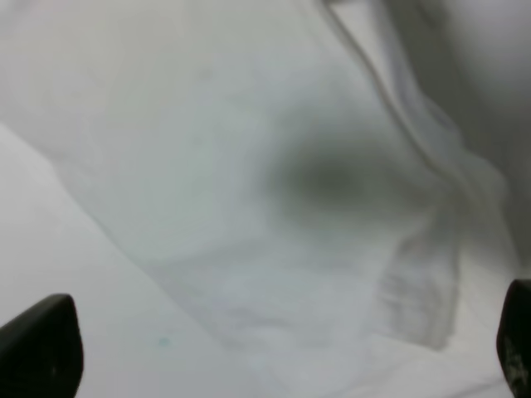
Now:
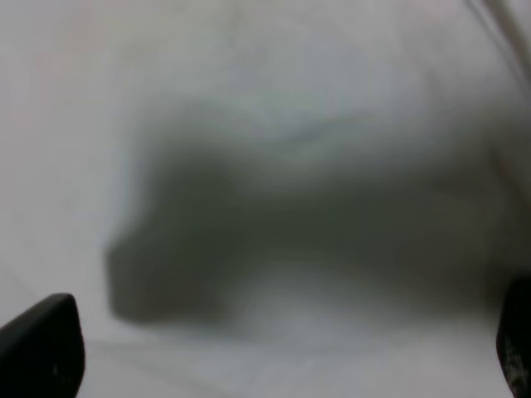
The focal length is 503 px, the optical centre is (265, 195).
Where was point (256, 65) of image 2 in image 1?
[193, 147]
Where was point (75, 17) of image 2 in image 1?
[75, 112]
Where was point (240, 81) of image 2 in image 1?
[182, 157]
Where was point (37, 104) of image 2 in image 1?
[36, 169]
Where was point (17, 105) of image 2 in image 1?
[21, 169]
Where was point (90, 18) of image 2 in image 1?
[85, 113]
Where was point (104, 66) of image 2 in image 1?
[90, 145]
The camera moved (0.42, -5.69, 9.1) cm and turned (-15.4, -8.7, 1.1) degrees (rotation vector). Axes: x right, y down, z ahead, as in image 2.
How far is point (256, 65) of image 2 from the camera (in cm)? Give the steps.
In image 1: (193, 147)
Lens distortion: small
Without the rotation = (193, 147) rotated by (15.4, 8.7, -1.1) degrees = (266, 5)
Parallax in y = 5 − 65 = -60 px
Pixels from centre = 5 − 195 = -190 px
Depth = (focal length × move down − pixels from centre × move ahead) / parallax = (503 × (-5.69) − (-190) × 9.1) / (-60) = (-2862.07 − (-1729)) / (-60) = -1133.07 / (-60) = 18.9 cm
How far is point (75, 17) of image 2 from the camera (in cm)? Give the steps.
In image 1: (75, 112)
Lens distortion: small
Without the rotation = (75, 112) rotated by (15.4, 8.7, -1.1) degrees = (144, -26)
Parallax in x = 144 − 75 = 69 px
Pixels from centre = 144 − 265 = -121 px
Depth = (focal length × move right − pixels from centre × move ahead) / parallax = (503 × 0.42 − (-121) × 9.1) / 69 = (211.26 − (-1101.1)) / 69 = 1312.36 / 69 = 19.0 cm
